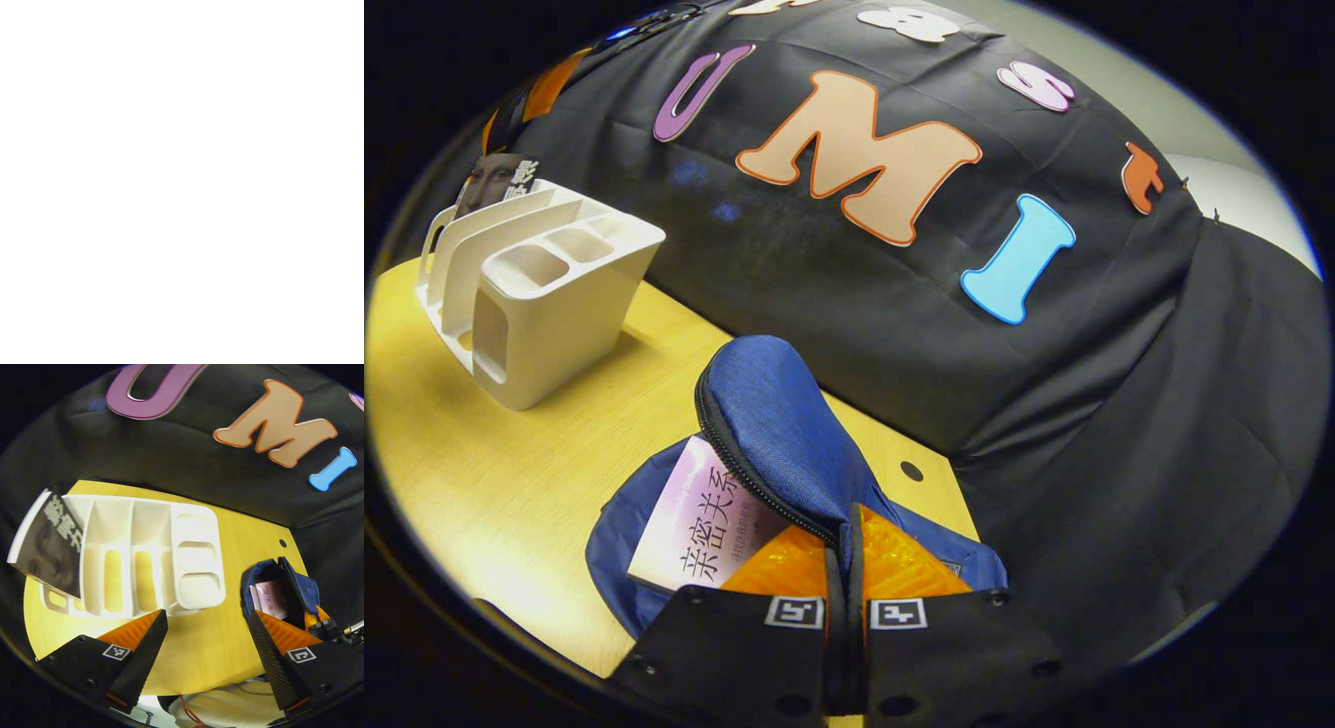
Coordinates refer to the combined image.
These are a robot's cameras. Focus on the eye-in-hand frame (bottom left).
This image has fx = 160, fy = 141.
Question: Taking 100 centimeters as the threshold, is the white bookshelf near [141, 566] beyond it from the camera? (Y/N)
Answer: N

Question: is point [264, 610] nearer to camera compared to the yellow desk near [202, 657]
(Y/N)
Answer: N

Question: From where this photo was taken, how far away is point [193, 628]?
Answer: approx. 39.7 centimeters

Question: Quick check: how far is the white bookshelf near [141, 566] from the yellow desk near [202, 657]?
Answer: approx. 34.8 centimeters

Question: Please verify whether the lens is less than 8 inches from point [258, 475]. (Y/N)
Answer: N

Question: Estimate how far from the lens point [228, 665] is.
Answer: approx. 34.6 centimeters

